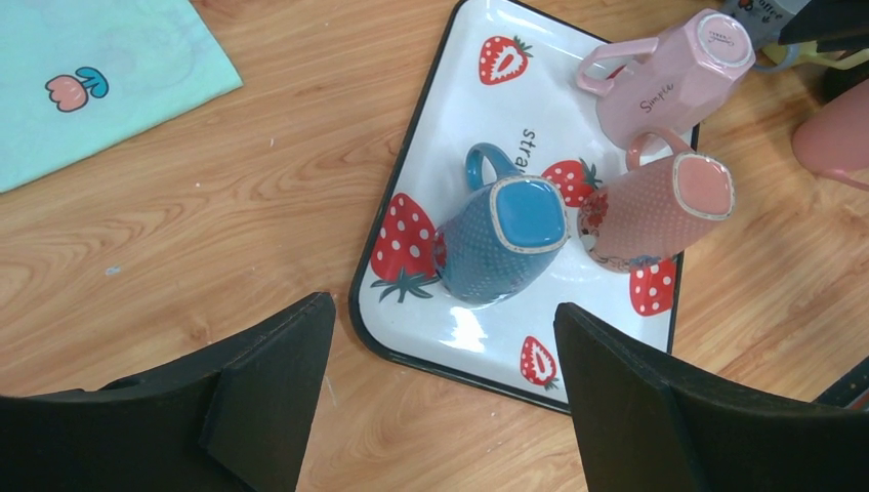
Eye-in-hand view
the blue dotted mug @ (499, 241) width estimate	7.0 cm.
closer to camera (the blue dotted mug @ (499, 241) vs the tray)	The blue dotted mug.
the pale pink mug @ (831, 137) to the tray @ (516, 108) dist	32.2 cm.
